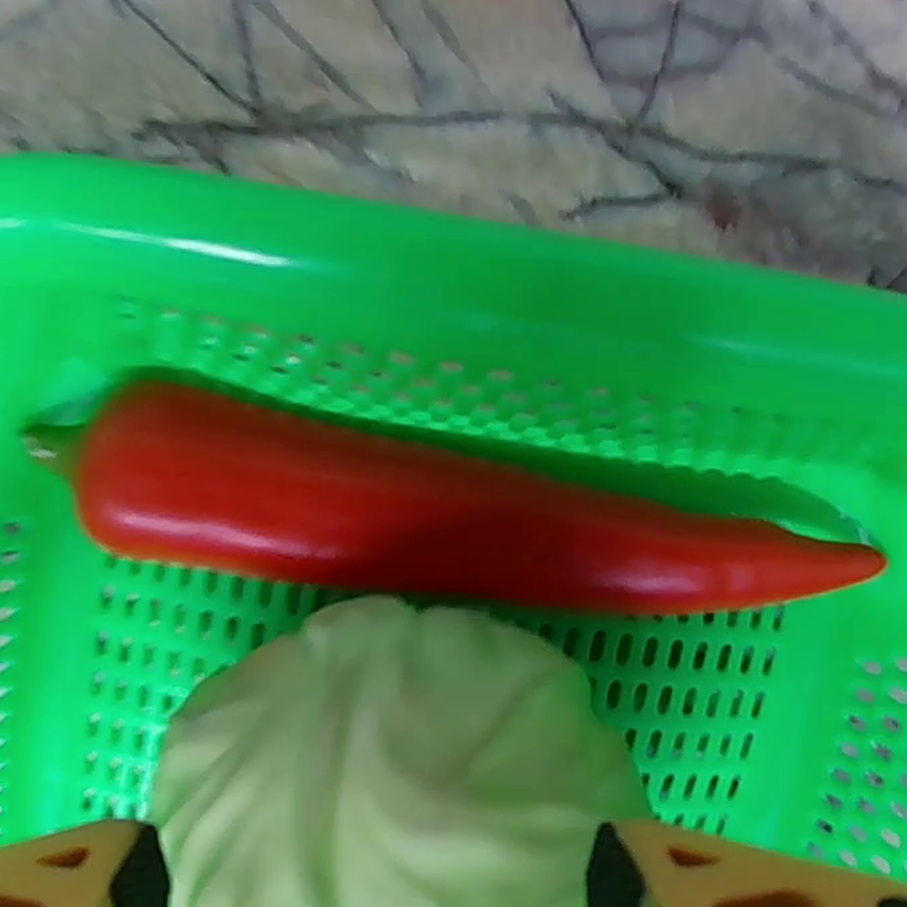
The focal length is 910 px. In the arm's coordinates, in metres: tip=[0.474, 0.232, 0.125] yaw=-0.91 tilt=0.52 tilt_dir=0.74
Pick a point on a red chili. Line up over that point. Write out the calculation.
Red chili: at (415, 526)
Going straight down, the gripper lands at: (413, 645)
Gap right in the picture ≈ 0.000 m
Gap up in the picture ≈ 0.016 m
Picture right, in the arm's axes = (cos(yaw), sin(yaw)) = (cos(-0.91), sin(-0.91)) = (0.614, -0.790)
Picture up, in the arm's axes = (-sin(yaw), cos(yaw)) = (0.790, 0.614)
Move = gap right × picture right + gap up × picture up = 0.000 × (0.614, -0.790) + 0.016 × (0.790, 0.614) = (0.013, 0.010) m
Goal = tip + move = (0.474, 0.232) + (0.013, 0.010) = (0.487, 0.242) m
Length of the move = √(0.013² + 0.010²) = 0.016 m
Lined up before the move (within 0.02 m)? 0.016 < 0.02, so yes
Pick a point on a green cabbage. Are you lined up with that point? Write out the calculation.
Green cabbage: at (389, 792)
Going straight down, the gripper lands at: (413, 645)
Gap right in the picture ≈ -0.003 m
Gap up in the picture ≈ -0.020 m
Picture right, in the arm's axes = (cos(yaw), sin(yaw)) = (cos(-0.91), sin(-0.91)) = (0.614, -0.790)
Picture up, in the arm's axes = (-sin(yaw), cos(yaw)) = (0.790, 0.614)
Move = gap right × picture right + gap up × picture up = -0.003 × (0.614, -0.790) + (-0.020) × (0.790, 0.614) = (-0.018, -0.010) m
Goal = tip + move = (0.474, 0.232) + (-0.018, -0.010) = (0.456, 0.222) m
Length of the move = √((-0.018)² + (-0.010)²) = 0.021 m
Lined up (within 0.02 m)? 0.021 ≥ 0.02, so no
